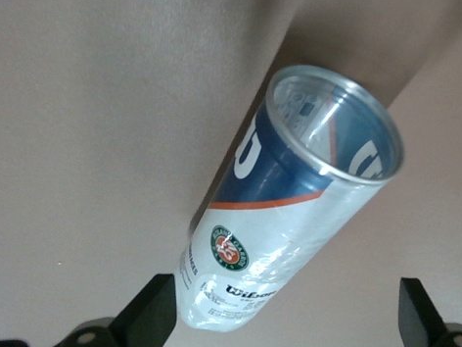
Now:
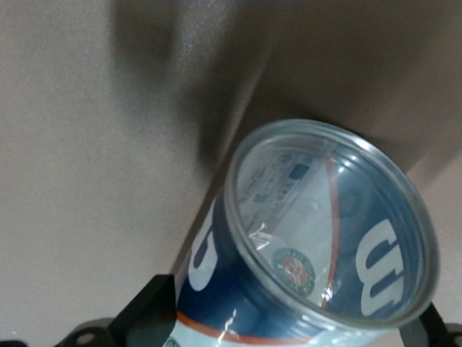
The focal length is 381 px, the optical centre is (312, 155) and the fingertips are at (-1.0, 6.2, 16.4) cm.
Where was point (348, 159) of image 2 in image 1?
[341, 97]
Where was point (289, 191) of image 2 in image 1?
[299, 125]
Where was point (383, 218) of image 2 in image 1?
[367, 139]
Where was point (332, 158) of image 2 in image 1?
[330, 97]
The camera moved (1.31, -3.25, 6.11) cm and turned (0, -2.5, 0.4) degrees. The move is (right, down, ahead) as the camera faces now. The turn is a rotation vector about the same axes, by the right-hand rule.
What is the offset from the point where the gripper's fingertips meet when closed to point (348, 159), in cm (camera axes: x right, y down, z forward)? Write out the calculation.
Same point in image 1: (341, 97)
Lens distortion: small
Without the rotation = (341, 97) rotated by (0, 2.5, -0.4) degrees = (357, 96)
Shift in y = 96 − 159 = -63 px
Pixels from centre = 96 − 155 = -59 px
Depth = (focal length × move down − pixels from centre × move ahead) ÷ shift = (381 × (-3.25) − (-59) × 6.11) ÷ (-63) = (-1238.25 − (-360.49)) ÷ (-63) = -877.76 ÷ (-63) = 13.9 cm
Right of the camera = (x − centre x) × depth ÷ focal length = (348 − 312) × 13.9 ÷ 381 = 1.3 cm
Down from the camera = (y − centre y) × depth ÷ focal length = (159 − 155) × 13.9 ÷ 381 = 0.1 cm
From the fingertips = (right, down, depth) − fingertips = (1.3, 0.1, 13.9) − (-1.0, 6.2, 16.4) = (2.3, -6.1, -2.5) cm
Between the fingers? no
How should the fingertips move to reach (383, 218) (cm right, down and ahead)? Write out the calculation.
Same point in image 1: (367, 139)
Lens distortion: small
Without the rotation = (367, 139) rotated by (0, 2.5, -0.4) degrees = (384, 138)
Shift in y = 138 − 218 = -80 px
Pixels from centre = 138 − 155 = -17 px
Depth = (focal length × move down − pixels from centre × move ahead) ÷ shift = (381 × (-3.25) − (-17) × 6.11) ÷ (-80) = (-1238.25 − (-103.87)) ÷ (-80) = -1134.38 ÷ (-80) = 14.2 cm
Right of the camera = (x − centre x) × depth ÷ focal length = (383 − 312) × 14.2 ÷ 381 = 2.6 cm
Down from the camera = (y − centre y) × depth ÷ focal length = (218 − 155) × 14.2 ÷ 381 = 2.3 cm
From the fingertips = (right, down, depth) − fingertips = (2.6, 2.3, 14.2) − (-1.0, 6.2, 16.4) = (3.6, -3.9, -2.2) cm
Between the fingers? no
